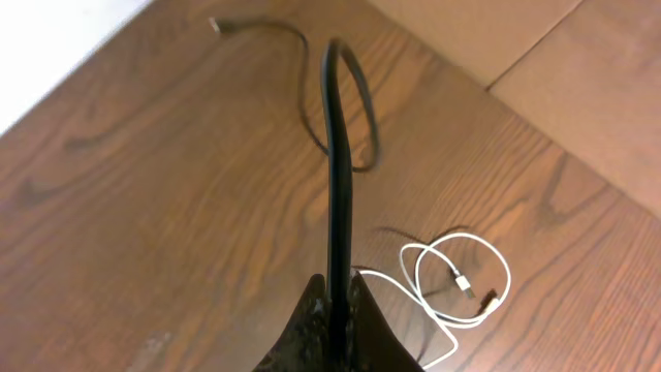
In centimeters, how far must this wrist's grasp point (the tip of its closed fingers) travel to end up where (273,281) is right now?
29.5

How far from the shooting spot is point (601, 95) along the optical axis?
1.088 feet

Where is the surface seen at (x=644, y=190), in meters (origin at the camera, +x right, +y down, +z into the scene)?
(0.370, 0.007, 0.387)

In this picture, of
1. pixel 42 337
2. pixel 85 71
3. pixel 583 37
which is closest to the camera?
pixel 583 37

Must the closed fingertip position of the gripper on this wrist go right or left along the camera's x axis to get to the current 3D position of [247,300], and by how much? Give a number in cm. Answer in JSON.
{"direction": "left", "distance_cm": 8.8}

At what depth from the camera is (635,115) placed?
1.062ft

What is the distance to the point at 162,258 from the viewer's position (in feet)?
1.23

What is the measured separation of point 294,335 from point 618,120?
0.42 m

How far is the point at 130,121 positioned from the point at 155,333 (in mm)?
248

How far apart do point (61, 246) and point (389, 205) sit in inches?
14.78

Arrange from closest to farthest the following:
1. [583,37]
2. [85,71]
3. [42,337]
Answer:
1. [583,37]
2. [42,337]
3. [85,71]

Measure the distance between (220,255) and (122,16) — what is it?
33.0 centimetres

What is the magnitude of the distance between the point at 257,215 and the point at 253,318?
0.11 metres

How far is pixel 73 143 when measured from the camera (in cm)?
39.6

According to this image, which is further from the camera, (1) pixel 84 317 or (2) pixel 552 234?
(2) pixel 552 234

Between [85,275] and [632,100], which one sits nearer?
[632,100]

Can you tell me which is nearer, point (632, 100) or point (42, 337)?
point (632, 100)

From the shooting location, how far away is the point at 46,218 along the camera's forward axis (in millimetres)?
378

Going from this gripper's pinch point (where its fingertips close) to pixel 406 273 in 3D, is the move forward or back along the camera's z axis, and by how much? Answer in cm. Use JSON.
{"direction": "forward", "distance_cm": 28.6}

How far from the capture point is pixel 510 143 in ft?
1.37

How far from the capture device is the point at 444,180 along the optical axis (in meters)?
0.41

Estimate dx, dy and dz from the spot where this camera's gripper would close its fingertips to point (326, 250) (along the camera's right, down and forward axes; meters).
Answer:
(0.000, 0.040, 0.288)

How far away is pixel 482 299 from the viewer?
1.240 ft

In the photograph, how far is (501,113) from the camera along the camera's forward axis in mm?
425

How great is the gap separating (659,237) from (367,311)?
512mm

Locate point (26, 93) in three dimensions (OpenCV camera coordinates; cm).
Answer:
(-35.2, -10.6, 38.8)

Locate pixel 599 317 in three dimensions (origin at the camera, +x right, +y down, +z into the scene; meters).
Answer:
(0.311, 0.152, 0.379)
